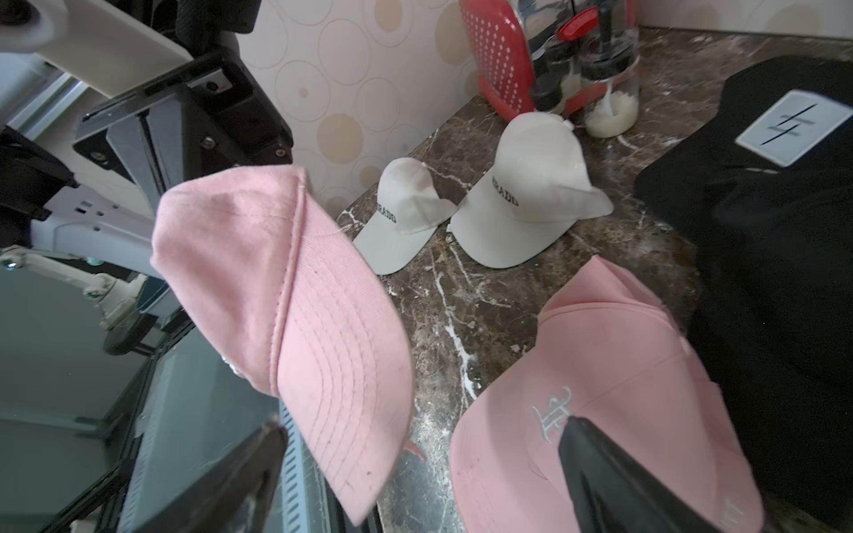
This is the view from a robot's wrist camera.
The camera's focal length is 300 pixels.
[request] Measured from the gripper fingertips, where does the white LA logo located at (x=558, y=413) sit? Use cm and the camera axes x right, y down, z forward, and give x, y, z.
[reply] (9.6, 5.0, 12.2)
